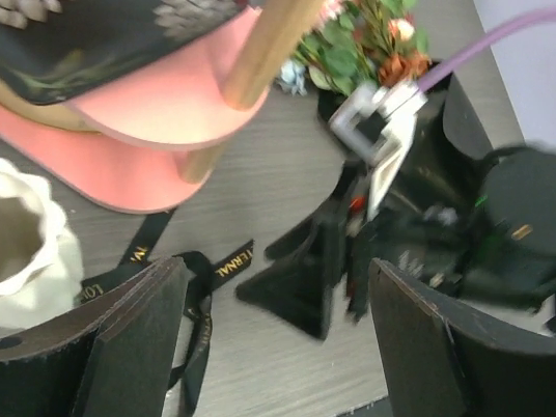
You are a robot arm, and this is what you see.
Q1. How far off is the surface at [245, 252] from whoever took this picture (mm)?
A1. The range from the camera to the surface at [245, 252] is 489 mm.

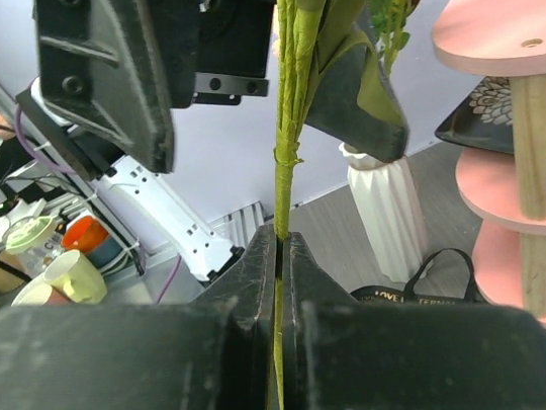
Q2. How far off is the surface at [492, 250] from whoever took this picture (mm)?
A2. The range from the camera to the surface at [492, 250] is 531 mm.

